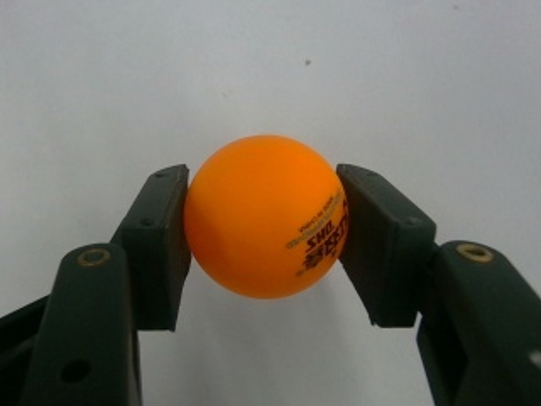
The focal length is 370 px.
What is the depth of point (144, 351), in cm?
15.1
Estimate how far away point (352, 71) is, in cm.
15.5
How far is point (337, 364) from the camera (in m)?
0.145
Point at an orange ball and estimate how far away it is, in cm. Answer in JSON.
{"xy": [264, 205], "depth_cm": 8.6}
